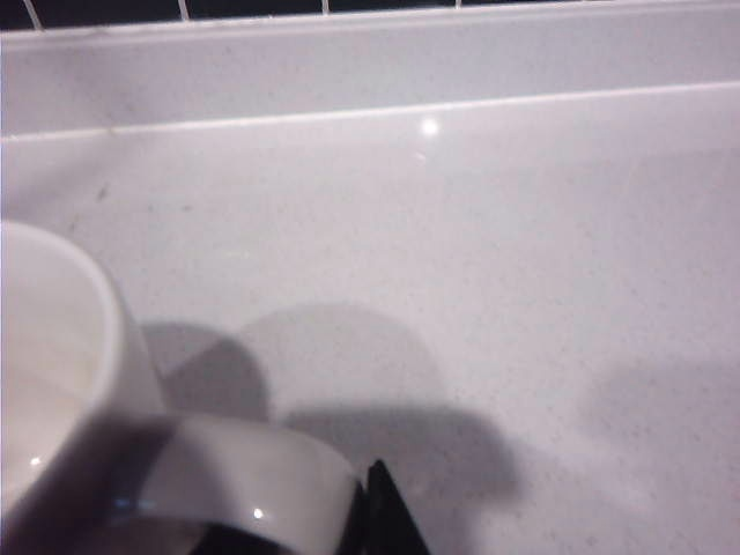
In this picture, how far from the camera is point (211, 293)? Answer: 21.9 centimeters
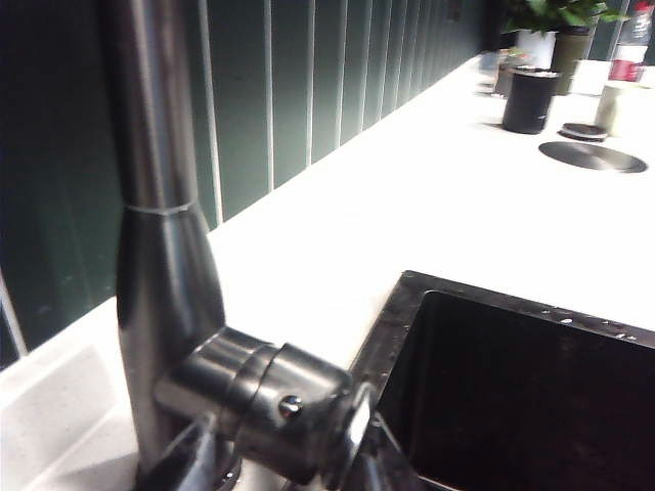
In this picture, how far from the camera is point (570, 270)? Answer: 43.6 centimeters
